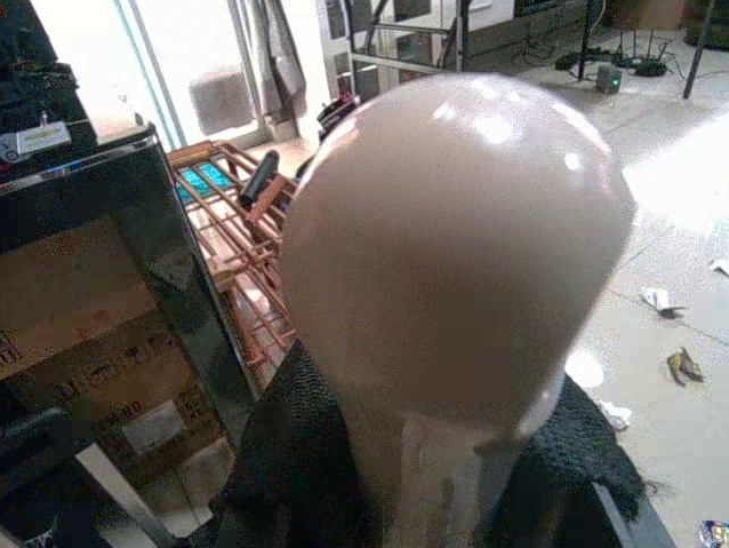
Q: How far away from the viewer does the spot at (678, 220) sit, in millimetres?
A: The depth is 1349 mm.
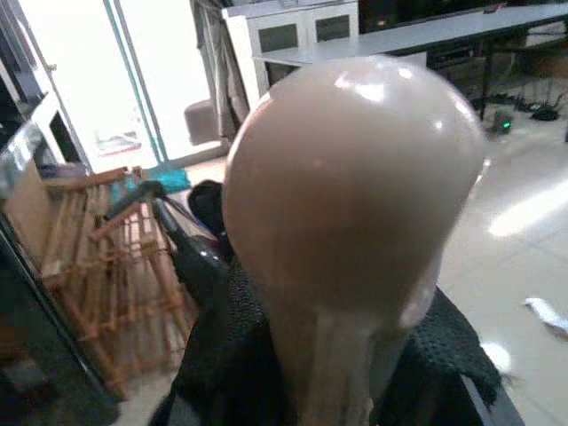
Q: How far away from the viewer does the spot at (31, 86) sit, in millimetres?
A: The depth is 1288 mm.
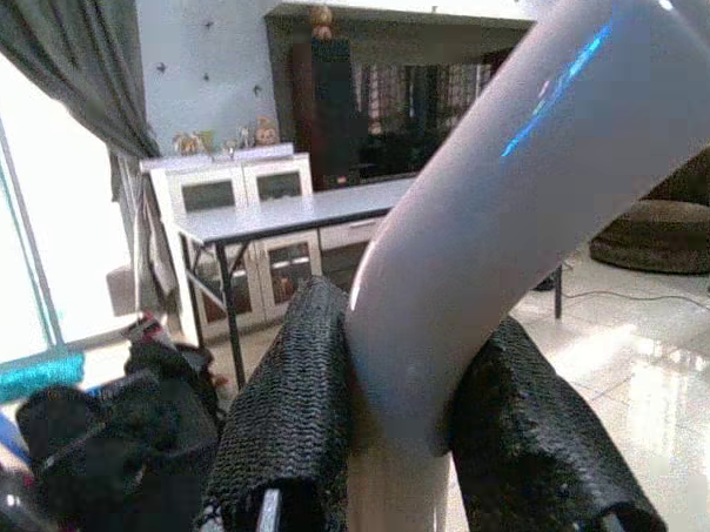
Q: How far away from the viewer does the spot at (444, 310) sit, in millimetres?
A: The depth is 64 mm.
